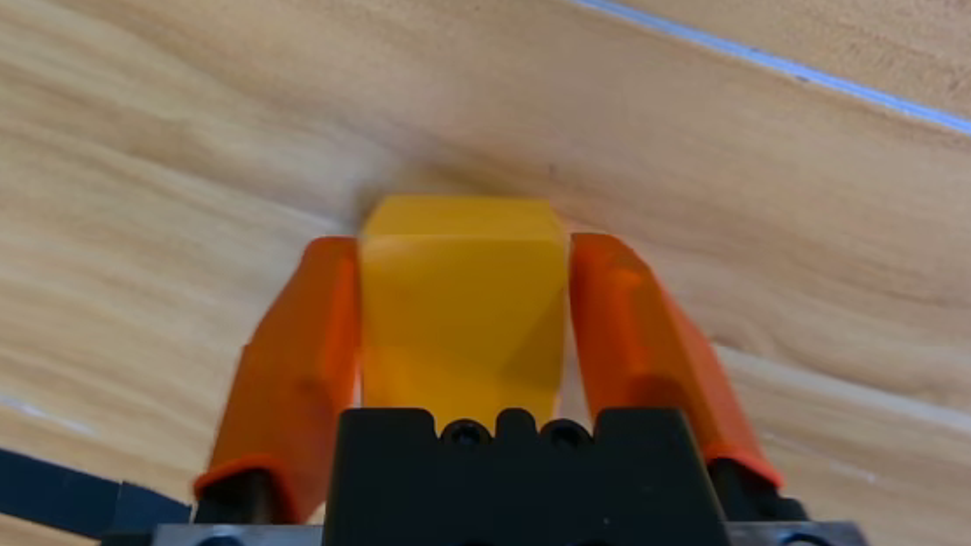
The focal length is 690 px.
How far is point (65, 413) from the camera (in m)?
0.18
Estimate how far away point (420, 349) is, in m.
0.14
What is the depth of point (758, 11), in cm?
15.1
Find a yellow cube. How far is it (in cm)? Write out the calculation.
Pixel: (462, 275)
Opposite edges: (363, 313), (564, 313)
Apparent size = 564 - 363 = 201 px
True size ~ 3.9 cm
Distance = focal length * true size / apparent size = 690 * 3.9 / 201 = 13.4 cm
